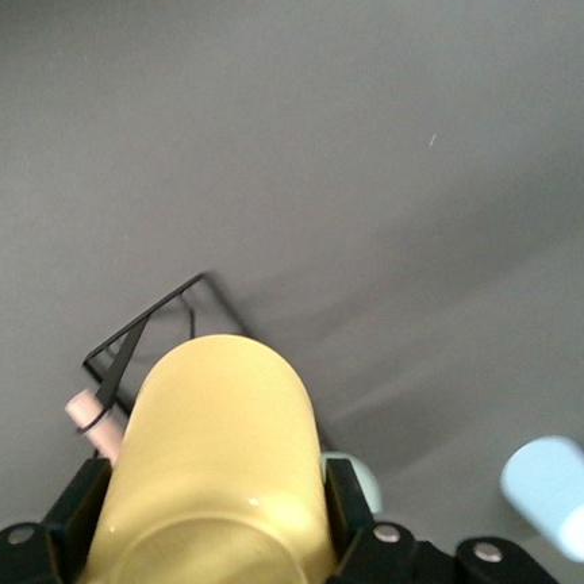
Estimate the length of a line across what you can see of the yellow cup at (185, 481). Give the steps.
Real size ≈ 5.4 cm
Endpoints: (111, 481), (321, 481)
Apparent size = 321 - 111 = 210 px
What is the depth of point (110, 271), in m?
0.43
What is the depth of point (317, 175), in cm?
41.0
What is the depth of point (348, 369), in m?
0.46
